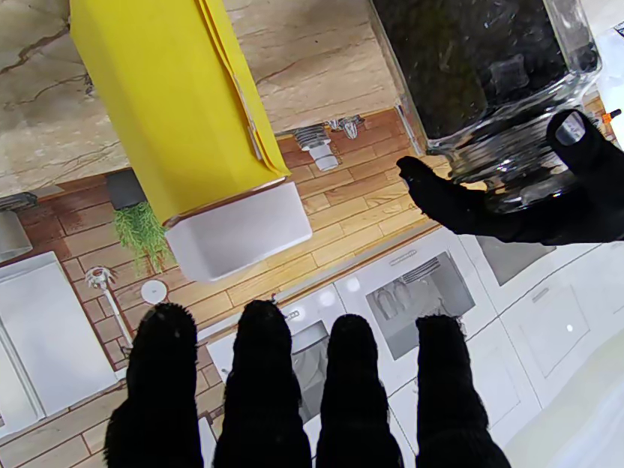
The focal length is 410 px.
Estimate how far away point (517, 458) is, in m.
0.770
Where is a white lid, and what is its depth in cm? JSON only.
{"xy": [239, 228], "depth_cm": 19.1}
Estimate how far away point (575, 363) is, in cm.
90.3
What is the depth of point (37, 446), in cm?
45.5
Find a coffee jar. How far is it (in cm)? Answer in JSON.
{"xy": [482, 70], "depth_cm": 21.4}
